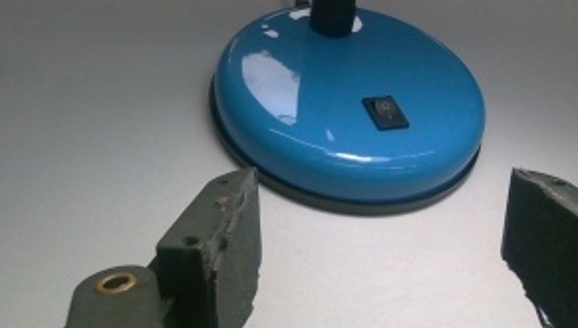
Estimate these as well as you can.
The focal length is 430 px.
<question>the depth at the small black rocker switch at (386, 112)? (in inches) Roughly is fine. Leave out the unit.</question>
<answer>8</answer>
